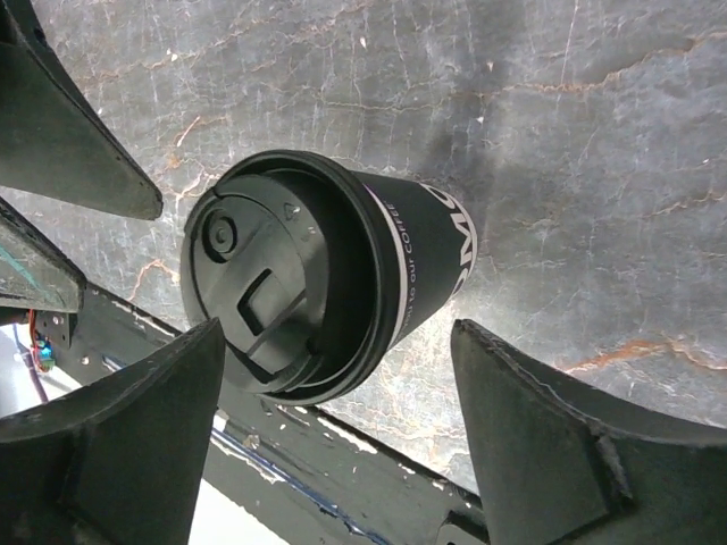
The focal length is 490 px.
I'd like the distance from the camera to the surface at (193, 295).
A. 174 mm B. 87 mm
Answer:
A
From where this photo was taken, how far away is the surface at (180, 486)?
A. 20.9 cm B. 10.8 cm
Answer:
B
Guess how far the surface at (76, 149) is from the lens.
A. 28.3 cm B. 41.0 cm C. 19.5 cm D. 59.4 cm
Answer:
C
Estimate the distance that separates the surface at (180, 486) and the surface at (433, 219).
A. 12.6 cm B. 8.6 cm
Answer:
A
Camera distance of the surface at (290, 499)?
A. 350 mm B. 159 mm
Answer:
A
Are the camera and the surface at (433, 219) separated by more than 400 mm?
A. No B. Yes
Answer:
A
